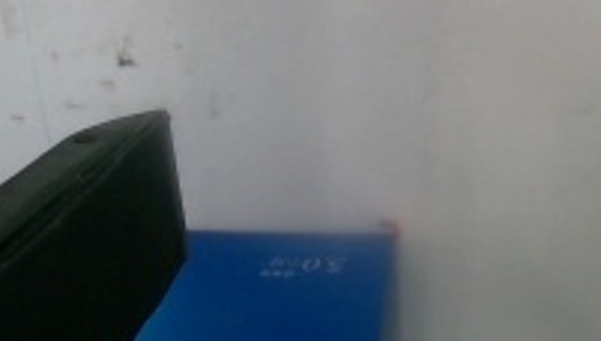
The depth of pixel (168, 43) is 28.6 centimetres.
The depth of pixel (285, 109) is 28.7 centimetres.
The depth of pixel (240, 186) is 30.7 centimetres.
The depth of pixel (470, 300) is 30.6 centimetres.
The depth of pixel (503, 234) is 29.0 centimetres.
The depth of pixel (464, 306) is 30.8 centimetres.
